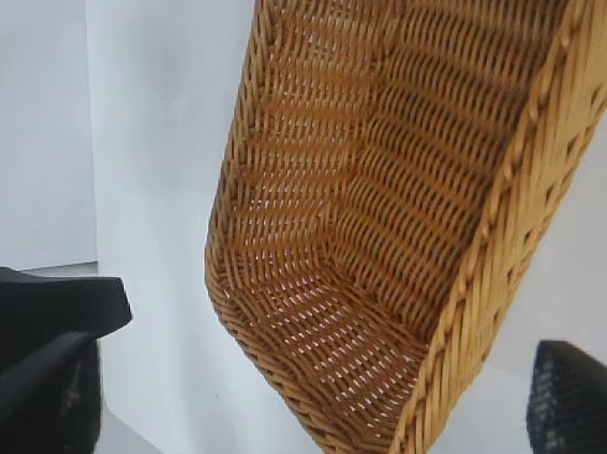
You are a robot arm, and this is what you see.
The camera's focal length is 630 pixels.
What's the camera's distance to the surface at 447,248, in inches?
13.3 in
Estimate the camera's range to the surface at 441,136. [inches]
13.1 in
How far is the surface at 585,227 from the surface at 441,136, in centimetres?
8.8 cm
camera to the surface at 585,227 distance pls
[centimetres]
28.1 cm
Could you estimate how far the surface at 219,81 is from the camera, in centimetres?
51.6 cm
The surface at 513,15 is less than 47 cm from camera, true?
Yep
